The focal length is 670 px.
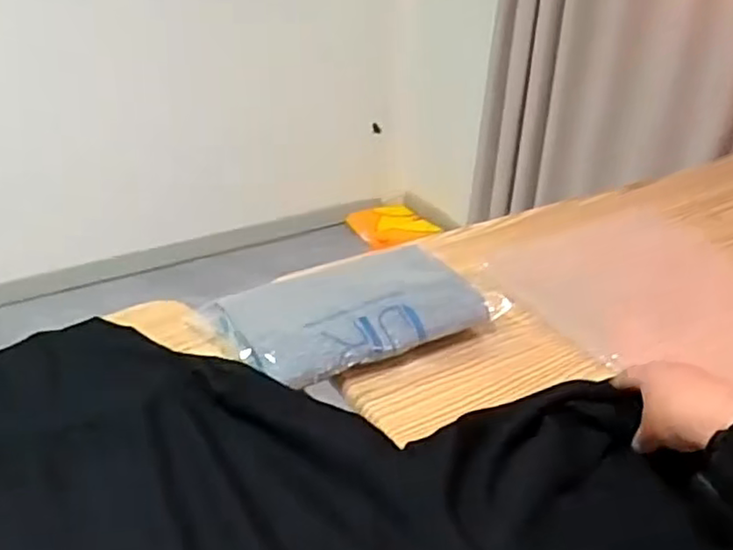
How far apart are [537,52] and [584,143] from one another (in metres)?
0.264

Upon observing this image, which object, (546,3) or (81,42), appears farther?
(81,42)

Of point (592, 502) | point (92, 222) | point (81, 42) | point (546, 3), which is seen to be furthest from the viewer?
point (92, 222)

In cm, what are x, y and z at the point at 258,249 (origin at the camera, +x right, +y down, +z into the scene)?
(-41.5, -9.9, 257.8)

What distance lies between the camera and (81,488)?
1.582ft

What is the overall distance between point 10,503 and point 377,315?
327 mm

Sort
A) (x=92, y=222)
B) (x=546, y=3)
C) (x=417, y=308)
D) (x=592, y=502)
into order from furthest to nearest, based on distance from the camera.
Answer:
(x=92, y=222) > (x=546, y=3) > (x=417, y=308) > (x=592, y=502)

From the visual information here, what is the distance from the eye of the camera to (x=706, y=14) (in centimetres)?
133.6

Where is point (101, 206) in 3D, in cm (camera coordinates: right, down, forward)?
(-101.0, -26.2, 256.3)

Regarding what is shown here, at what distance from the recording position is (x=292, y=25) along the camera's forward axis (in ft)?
7.541

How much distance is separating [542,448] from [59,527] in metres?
0.351

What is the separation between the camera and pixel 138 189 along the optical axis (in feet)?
8.156

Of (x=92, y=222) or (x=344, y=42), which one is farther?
(x=92, y=222)

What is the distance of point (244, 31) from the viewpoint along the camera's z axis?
229.5cm

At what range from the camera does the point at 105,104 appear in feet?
7.659

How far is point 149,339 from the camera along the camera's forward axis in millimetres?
644

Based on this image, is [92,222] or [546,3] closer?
[546,3]

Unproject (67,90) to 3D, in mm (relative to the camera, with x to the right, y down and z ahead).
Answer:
(-1067, -660, 2406)

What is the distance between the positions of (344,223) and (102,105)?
95.9cm

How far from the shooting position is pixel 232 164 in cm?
245.0

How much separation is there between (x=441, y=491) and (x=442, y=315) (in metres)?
0.211

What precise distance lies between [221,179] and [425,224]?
2.566 ft

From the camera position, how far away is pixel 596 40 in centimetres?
153.2
